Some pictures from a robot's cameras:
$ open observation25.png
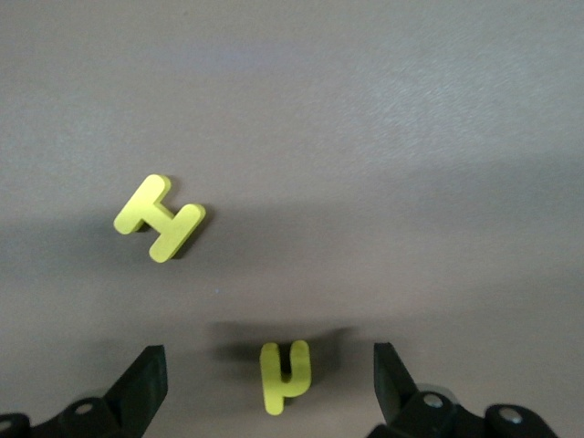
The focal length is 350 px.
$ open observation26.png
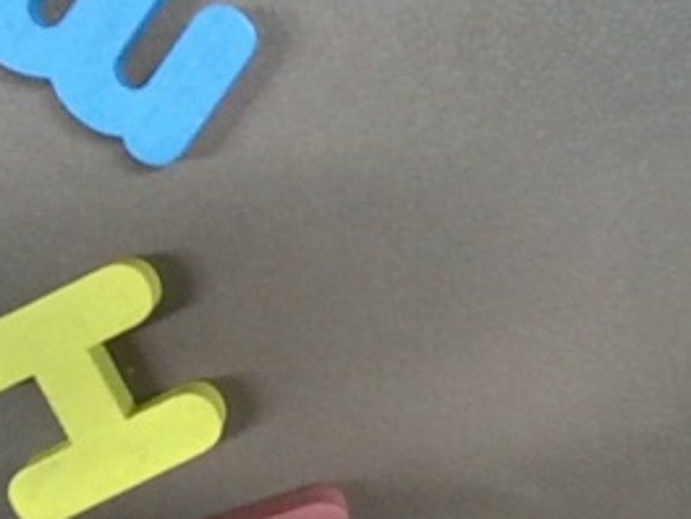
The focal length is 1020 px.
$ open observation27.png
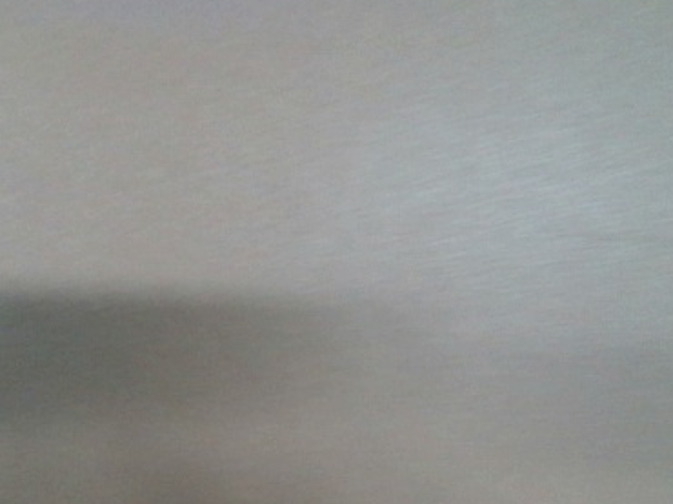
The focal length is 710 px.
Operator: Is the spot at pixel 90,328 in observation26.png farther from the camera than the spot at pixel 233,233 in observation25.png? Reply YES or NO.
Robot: NO
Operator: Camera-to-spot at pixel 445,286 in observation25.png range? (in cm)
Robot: 16.8 centimeters
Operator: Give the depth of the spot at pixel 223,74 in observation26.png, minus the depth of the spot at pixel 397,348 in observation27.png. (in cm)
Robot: -3.6 centimeters
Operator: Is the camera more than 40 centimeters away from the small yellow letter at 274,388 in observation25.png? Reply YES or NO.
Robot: NO
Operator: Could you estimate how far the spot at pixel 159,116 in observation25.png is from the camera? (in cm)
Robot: 16.0 centimeters
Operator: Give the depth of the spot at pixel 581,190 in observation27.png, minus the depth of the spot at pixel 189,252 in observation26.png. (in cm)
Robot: 2.8 centimeters
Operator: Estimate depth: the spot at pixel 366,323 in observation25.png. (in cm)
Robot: 17.1 centimeters
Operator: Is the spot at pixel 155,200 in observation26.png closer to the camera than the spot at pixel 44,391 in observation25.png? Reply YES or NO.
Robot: YES
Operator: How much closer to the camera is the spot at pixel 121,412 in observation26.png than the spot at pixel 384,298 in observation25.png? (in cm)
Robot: 2.8 centimeters
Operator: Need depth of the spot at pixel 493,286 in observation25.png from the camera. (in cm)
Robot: 16.8 centimeters
